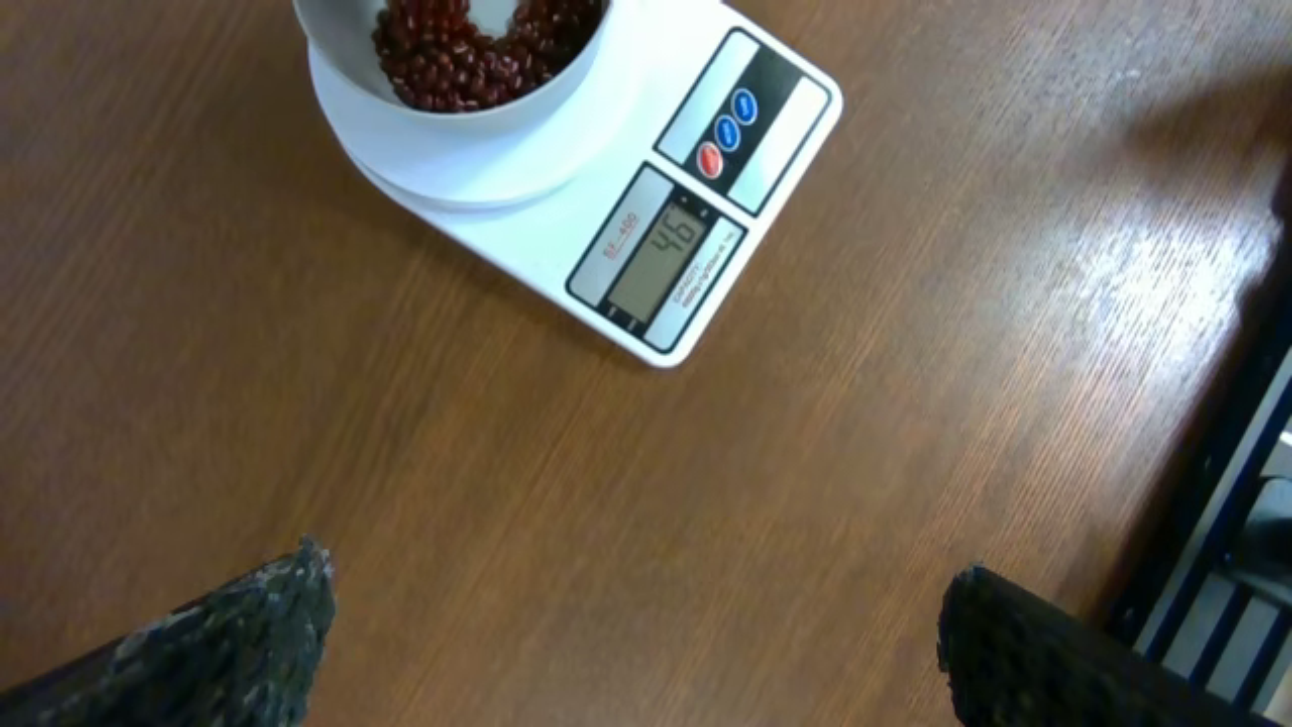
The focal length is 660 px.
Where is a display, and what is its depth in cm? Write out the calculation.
Position in the image: (675, 235)
Edge pixels: (626, 310), (689, 214)
Span in the image = √((689 − 626)² + (310 − 214)²) = 115 px
Actual span ≈ 5.1 cm
Distance = focal length × actual span ÷ span in the image = 660 × 5.1 ÷ 115 = 29.3 cm
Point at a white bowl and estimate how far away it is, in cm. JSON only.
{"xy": [344, 29], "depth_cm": 25.5}
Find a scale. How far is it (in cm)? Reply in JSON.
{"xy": [620, 198], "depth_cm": 28.9}
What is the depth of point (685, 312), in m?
0.292
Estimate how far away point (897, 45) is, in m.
0.312
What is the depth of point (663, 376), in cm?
30.6
